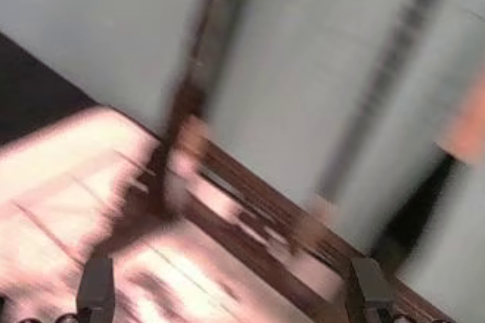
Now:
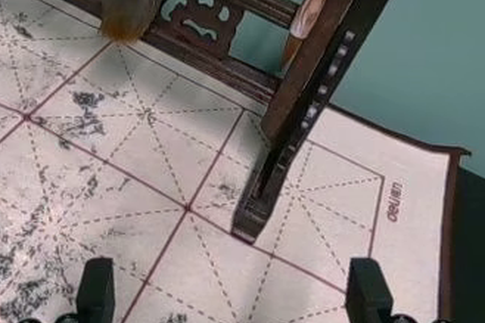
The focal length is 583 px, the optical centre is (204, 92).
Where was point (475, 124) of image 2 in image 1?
out of view
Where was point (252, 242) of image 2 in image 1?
out of view
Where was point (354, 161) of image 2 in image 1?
out of view
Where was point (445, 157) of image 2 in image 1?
out of view
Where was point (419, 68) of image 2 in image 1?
out of view
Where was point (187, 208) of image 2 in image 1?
out of view
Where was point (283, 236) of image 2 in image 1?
out of view
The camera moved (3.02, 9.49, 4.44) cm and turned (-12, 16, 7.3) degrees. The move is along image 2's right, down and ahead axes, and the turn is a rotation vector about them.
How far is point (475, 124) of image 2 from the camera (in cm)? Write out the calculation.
Match in image 1: out of view, so can't triangulate
Estimated depth ≈ 39.9 cm
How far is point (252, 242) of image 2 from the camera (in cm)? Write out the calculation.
Match in image 1: out of view, so can't triangulate
Estimated depth ≈ 29.8 cm
